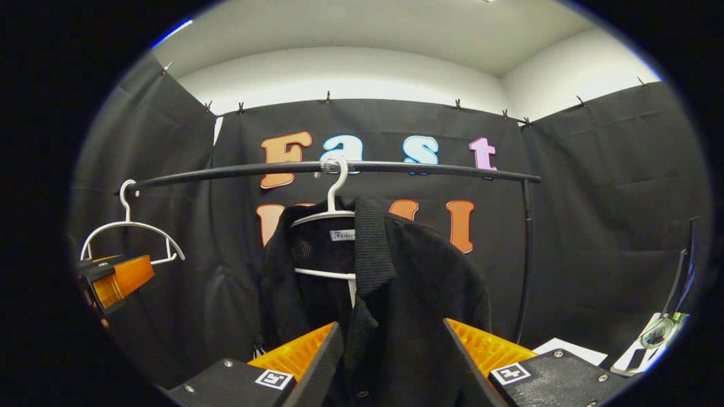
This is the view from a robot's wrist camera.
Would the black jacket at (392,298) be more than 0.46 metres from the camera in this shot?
no
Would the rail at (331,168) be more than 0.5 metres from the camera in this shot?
no
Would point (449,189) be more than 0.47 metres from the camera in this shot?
yes
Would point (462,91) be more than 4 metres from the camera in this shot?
no
